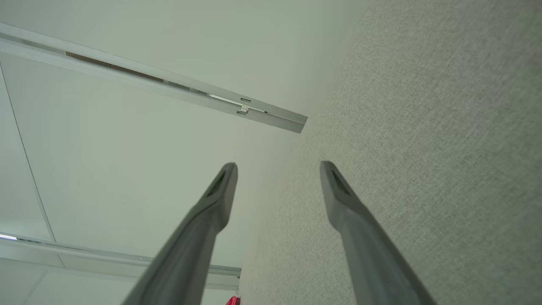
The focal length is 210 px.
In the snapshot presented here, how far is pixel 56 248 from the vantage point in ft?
3.508

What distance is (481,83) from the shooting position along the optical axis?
13.4cm

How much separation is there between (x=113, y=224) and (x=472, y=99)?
52.29 inches

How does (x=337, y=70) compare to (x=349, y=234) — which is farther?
(x=337, y=70)

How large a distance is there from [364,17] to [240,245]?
1.152 m

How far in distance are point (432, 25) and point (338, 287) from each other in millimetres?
270

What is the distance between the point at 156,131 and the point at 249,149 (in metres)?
0.347

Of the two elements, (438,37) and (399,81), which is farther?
(399,81)

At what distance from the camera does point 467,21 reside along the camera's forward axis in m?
0.152

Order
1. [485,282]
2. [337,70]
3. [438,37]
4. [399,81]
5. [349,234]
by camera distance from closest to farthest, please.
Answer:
[349,234] < [485,282] < [438,37] < [399,81] < [337,70]

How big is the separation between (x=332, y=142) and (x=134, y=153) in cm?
80.7

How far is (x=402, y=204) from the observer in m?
0.171

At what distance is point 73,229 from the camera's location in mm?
1018

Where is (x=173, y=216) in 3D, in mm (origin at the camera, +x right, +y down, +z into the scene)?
(-472, 315, 1007)

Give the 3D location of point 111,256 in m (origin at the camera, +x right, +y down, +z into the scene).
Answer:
(-0.888, 0.585, 1.128)

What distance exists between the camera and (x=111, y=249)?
1115mm

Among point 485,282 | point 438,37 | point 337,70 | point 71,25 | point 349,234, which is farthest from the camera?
point 71,25

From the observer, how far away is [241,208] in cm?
100.4

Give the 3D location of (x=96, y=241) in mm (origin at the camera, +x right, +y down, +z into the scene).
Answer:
(-929, 475, 1074)

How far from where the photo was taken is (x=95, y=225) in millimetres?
1011

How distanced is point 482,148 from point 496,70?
0.051 metres

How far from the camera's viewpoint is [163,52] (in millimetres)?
620
